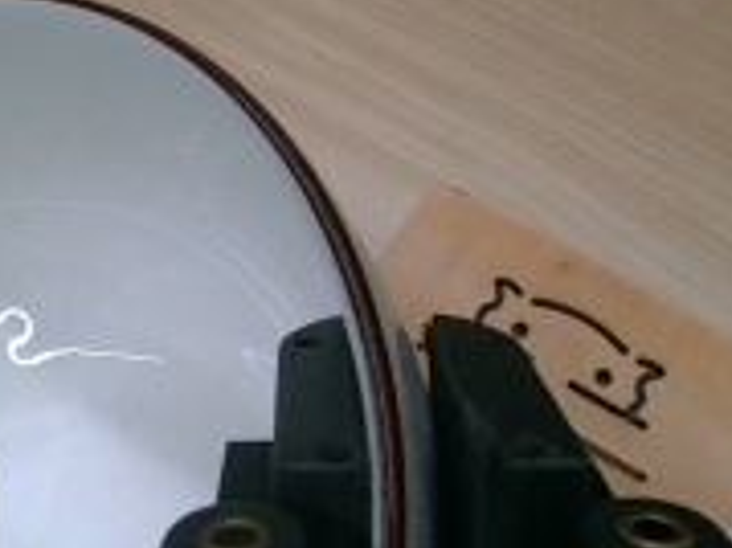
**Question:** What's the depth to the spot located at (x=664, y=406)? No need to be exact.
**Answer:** 29 cm

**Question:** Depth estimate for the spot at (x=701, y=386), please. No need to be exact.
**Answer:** 29 cm

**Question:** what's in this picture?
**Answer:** A close-up from a gripper camera of a pale round dish with a brown rim between the two fingers, next to a wooden piece with a simple animal face drawn on it.

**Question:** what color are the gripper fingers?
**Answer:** The gripper fingers are black.

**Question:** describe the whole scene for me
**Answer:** A light grey-white dish with a brown rim fills the left side, and its edge passes between the two gripper fingers at the bottom. To the right, a flat wooden piece with a line-drawn animal face lies partly behind the right finger. Everything is on a light wood-grain surface, and the image is a bit blurry.

